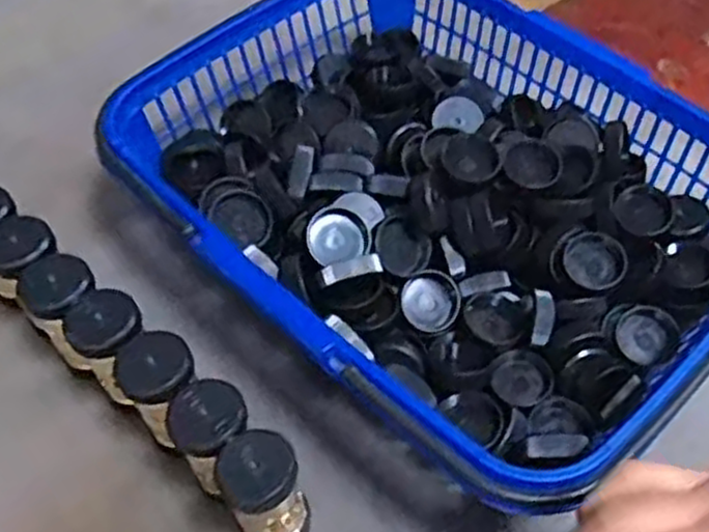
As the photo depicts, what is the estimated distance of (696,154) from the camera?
0.448 m

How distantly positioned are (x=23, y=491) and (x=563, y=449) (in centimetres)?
27.9

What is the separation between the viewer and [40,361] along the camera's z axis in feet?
1.569

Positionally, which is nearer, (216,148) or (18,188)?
(216,148)

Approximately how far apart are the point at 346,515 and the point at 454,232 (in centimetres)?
16.3

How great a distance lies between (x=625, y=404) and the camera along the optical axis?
0.399m

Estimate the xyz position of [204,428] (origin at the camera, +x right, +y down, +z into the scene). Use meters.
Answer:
(-0.066, 0.073, 0.364)

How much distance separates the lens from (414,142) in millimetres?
464

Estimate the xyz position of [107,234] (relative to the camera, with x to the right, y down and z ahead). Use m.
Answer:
(-0.155, -0.020, 0.520)

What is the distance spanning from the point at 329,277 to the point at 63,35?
1.209 ft

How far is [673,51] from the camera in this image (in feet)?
2.001

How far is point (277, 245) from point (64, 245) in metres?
0.154

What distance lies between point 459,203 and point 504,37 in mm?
146

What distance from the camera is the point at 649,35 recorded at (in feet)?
2.042

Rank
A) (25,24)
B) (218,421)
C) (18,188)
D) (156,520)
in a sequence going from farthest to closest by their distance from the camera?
(25,24) > (18,188) > (156,520) > (218,421)

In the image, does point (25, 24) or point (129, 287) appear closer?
point (129, 287)

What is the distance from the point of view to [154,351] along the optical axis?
38.7 centimetres

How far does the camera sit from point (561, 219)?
0.431 m

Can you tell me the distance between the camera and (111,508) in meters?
0.423

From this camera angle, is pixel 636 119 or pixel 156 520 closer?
pixel 156 520

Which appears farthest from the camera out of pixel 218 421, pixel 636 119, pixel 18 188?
pixel 18 188

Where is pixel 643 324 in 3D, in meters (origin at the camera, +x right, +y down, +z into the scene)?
(0.162, 0.033, 0.421)

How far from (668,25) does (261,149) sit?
1.240 feet
